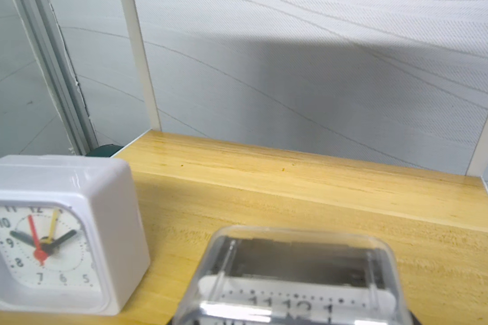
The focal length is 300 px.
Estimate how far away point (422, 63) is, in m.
0.362
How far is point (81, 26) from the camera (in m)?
0.475
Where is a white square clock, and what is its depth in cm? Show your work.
Location: (44, 220)
Edges: (40, 311), (45, 155)
Size in pixels = √((45 - 40)² + (311 - 155)²) = 156 px
Real size ≈ 6.4 cm
Depth = focal length · real size / size in pixels = 300 · 6.4 / 156 = 12.3 cm
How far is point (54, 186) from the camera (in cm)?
11.2
